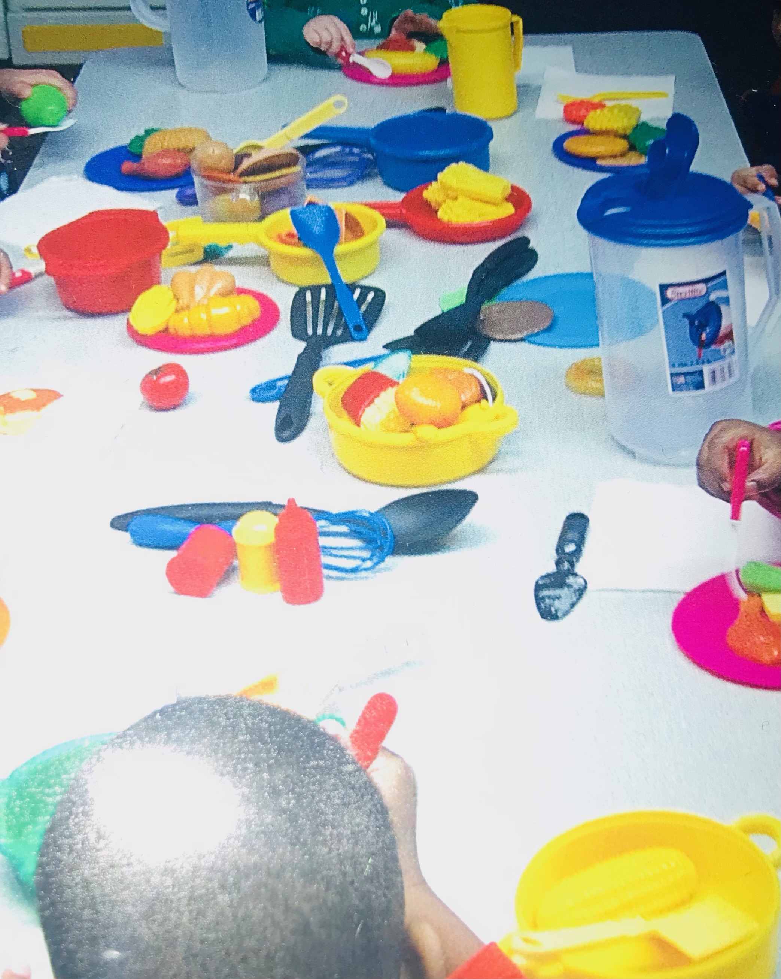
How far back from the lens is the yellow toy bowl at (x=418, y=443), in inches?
51.3 inches
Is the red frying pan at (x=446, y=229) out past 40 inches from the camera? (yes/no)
yes
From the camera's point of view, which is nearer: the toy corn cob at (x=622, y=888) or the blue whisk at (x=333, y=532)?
the toy corn cob
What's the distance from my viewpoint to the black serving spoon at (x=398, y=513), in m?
1.267 meters
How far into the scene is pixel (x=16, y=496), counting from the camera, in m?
1.321 meters
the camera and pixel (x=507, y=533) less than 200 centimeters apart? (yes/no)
yes
